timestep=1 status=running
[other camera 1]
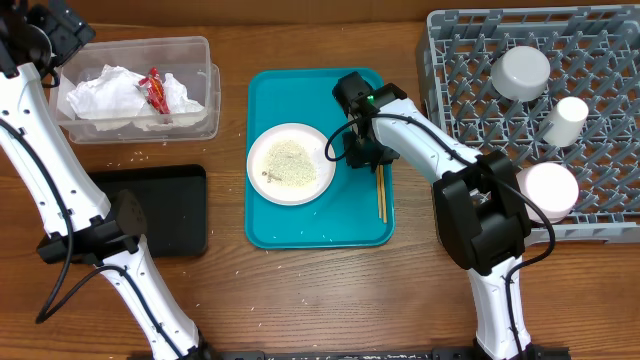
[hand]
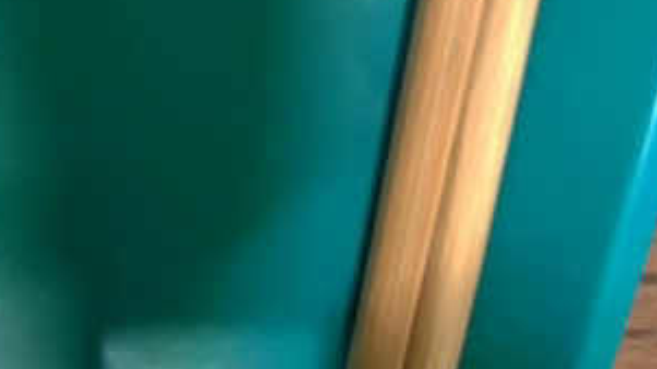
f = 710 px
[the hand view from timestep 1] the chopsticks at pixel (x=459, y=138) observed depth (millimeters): 91
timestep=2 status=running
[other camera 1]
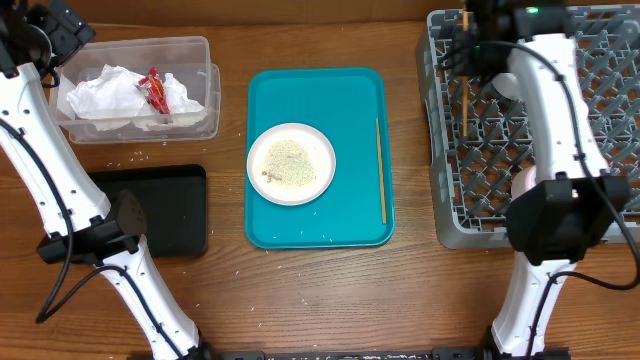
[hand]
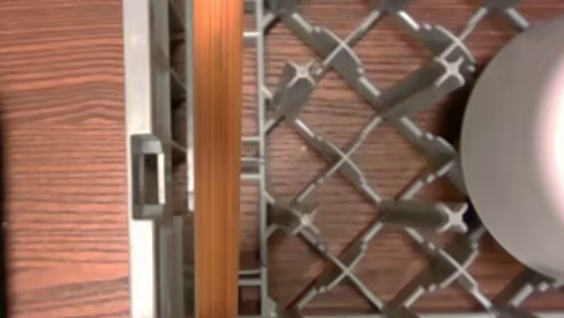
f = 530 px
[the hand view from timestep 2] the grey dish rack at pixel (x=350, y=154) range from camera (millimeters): 275
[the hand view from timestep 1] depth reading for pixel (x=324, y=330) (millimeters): 101
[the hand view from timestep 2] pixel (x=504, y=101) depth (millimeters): 216
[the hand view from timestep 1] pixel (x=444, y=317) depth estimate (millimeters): 97
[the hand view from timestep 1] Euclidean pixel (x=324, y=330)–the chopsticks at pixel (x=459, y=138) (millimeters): 32
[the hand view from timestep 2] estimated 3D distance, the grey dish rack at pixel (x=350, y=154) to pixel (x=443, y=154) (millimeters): 44
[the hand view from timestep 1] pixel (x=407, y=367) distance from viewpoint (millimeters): 100
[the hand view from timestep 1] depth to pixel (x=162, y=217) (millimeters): 92
